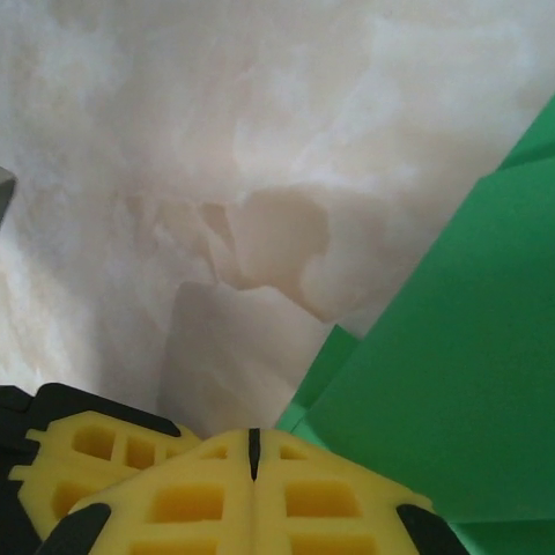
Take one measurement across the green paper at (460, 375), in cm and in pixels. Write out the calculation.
Physical size: about 5.8 cm
Opposite edges: (460, 208), (460, 520)
Size in the image = 520 - 208 = 312 px
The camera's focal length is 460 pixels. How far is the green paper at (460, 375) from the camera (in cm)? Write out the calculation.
Depth = focal length * physical size / size in the image = 460 * 5.8 / 312 = 8.6 cm
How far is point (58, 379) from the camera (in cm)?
20.1
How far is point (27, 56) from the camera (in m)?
0.177
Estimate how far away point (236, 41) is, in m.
0.106
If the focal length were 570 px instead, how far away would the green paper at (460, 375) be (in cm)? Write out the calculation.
Depth = focal length * physical size / size in the image = 570 * 5.8 / 312 = 10.6 cm
